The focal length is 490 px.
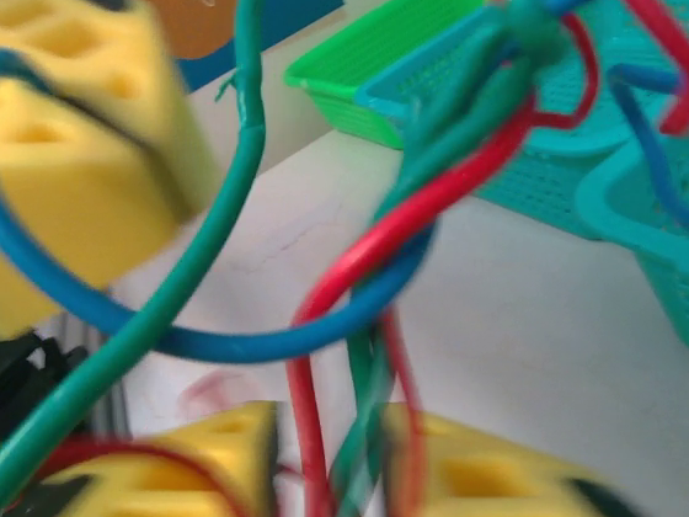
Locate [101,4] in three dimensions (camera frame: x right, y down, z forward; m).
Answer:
(-0.041, -0.043, 0.079)

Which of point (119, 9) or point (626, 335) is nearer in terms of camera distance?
point (119, 9)

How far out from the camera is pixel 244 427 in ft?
0.256

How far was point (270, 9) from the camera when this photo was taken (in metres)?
0.634

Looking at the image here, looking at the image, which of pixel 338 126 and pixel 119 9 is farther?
pixel 338 126

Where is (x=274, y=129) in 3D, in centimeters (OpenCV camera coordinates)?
(-10.2, -18.8, 70.0)

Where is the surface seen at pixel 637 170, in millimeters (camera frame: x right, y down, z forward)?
(140, -42, 235)

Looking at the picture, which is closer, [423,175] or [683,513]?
[423,175]

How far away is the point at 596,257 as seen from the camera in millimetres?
333

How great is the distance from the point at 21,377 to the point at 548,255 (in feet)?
1.348

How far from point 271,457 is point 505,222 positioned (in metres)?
0.359

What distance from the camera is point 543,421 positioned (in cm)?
26.4

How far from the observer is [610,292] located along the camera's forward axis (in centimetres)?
30.8

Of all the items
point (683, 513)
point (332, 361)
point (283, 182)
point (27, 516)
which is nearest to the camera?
point (27, 516)

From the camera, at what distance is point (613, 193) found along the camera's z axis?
22.9cm

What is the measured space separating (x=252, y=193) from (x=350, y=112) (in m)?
0.165

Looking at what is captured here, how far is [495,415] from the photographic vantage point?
277mm

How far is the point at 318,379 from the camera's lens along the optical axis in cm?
34.6

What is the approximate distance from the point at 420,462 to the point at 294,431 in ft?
0.067

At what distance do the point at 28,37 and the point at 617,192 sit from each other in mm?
237

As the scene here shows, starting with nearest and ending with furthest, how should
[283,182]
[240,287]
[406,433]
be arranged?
[406,433]
[240,287]
[283,182]

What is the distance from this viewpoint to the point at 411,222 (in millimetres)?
71
